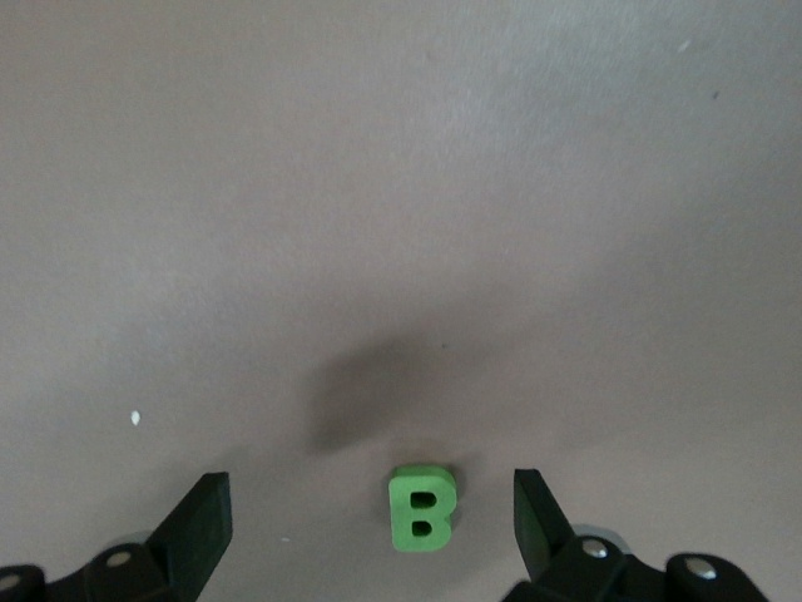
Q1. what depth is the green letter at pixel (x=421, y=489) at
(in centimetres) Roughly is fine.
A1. 18 cm.

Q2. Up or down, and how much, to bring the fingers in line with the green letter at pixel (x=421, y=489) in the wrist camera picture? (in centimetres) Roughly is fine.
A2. Down: 1 cm.

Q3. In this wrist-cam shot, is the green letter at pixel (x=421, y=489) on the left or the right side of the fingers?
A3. Right.

